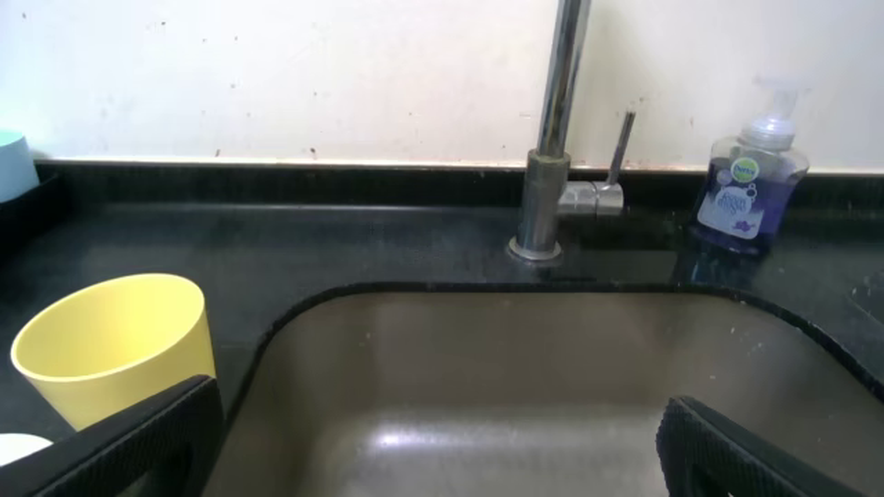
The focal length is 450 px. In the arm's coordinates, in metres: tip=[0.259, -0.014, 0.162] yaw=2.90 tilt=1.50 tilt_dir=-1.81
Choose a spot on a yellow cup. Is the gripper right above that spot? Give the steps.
Yellow cup: at (118, 347)
Going straight down, the gripper lands: below the picture
Gap right in the picture ≈ -0.175 m
Gap up in the picture ≈ 0.105 m
Picture right, in the arm's axes = (cos(yaw), sin(yaw)) = (cos(2.90), sin(2.90)) = (-0.971, 0.239)
Picture up, in the arm's axes = (-sin(yaw), cos(yaw)) = (-0.239, -0.971)
Move = gap right · picture right + gap up · picture up = -0.175 · (-0.971, 0.239) + 0.105 · (-0.239, -0.971) = (0.145, -0.144) m
New position = tip + move = (0.259, -0.014) + (0.145, -0.144) = (0.404, -0.158) m
Length of the move = √(0.145² + (-0.144)²) = 0.204 m
Lined up (within 0.02 m)? 0.204 ≥ 0.02, so no
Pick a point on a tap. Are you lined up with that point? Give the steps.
Tap: at (555, 126)
Going straight down, the gripper lands: below the picture
Gap right in the picture ≈ 0.091 m
Gap up in the picture ≈ 0.310 m
Picture right, in the arm's axes = (cos(yaw), sin(yaw)) = (cos(2.90), sin(2.90)) = (-0.971, 0.239)
Picture up, in the arm's axes = (-sin(yaw), cos(yaw)) = (-0.239, -0.971)
Move = gap right · picture right + gap up · picture up = 0.091 · (-0.971, 0.239) + 0.310 · (-0.239, -0.971) = (-0.162, -0.279) m
New position = tip + move = (0.259, -0.014) + (-0.162, -0.279) = (0.097, -0.293) m
Length of the move = √((-0.162)² + (-0.279)²) = 0.323 m
Lined up (within 0.02 m)? 0.323 ≥ 0.02, so no
